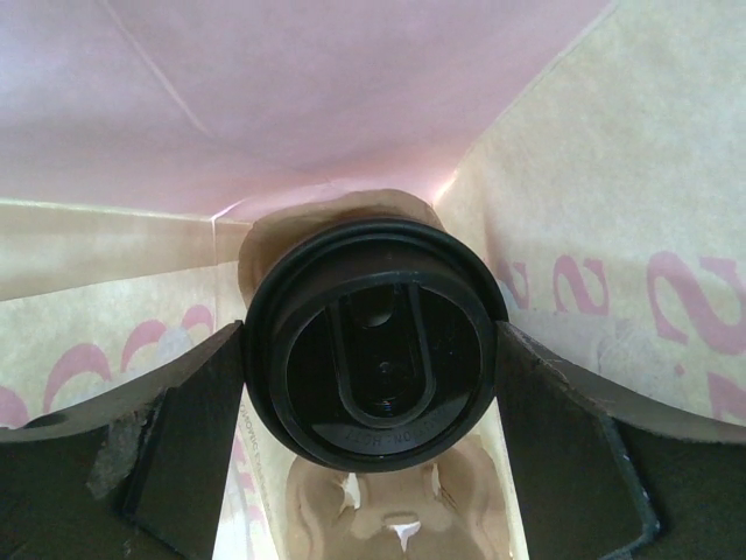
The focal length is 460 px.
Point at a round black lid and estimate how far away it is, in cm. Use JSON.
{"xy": [385, 263], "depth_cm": 13.2}
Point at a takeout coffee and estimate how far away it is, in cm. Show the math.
Position in the image: (379, 351)
Edge pixels: (246, 329), (495, 360)
Span in pixels = √((495 - 246)² + (360 - 329)²) = 251 px
True span ≈ 8.0 cm
Distance from the camera = focal length × true span / span in pixels = 460 × 8.0 / 251 = 14.7 cm
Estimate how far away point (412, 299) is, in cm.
13.9
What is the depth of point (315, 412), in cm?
15.1
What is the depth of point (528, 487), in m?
0.118
